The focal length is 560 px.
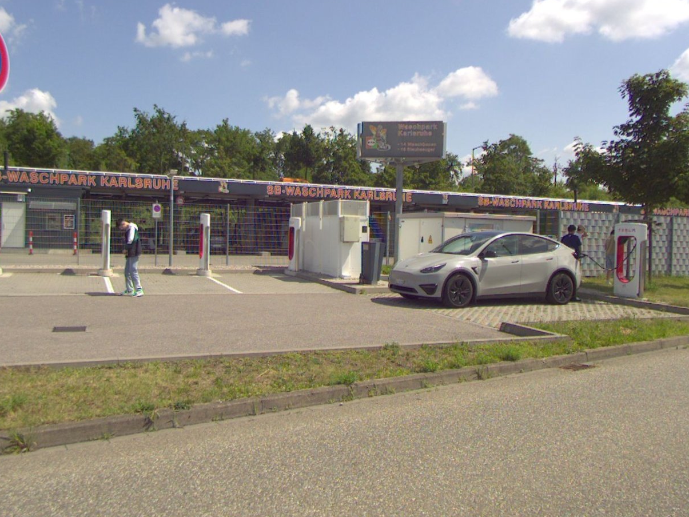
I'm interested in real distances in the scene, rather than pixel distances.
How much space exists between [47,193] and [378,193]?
61.2 feet

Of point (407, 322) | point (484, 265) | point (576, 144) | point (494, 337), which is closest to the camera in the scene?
point (494, 337)

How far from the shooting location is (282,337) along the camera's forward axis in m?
7.97

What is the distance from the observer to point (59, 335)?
7488 millimetres

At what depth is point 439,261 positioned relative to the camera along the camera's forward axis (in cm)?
1214

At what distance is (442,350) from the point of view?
7220 millimetres

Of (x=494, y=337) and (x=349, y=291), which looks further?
(x=349, y=291)

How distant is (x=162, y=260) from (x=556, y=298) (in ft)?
47.4

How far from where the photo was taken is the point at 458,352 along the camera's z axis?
7191mm

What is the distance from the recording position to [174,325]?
8633mm

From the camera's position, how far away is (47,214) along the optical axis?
2665 cm

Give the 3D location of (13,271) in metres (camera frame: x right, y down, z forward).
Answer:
(-9.21, 0.37, 14.79)

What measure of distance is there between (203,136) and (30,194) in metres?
51.4

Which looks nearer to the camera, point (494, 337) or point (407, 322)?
point (494, 337)

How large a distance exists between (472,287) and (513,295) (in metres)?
2.03

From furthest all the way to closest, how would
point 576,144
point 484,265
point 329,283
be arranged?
point 576,144, point 329,283, point 484,265

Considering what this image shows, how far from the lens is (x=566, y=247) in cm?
1402

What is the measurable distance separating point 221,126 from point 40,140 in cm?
2605

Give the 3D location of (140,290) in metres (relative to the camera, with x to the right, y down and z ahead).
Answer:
(-4.60, 0.69, 12.26)

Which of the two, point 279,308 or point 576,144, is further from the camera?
point 576,144

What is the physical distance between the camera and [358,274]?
50.1ft

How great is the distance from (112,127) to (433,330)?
2769 inches

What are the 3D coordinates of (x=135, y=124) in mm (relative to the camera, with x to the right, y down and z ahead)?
(-26855, -16518, 69242)
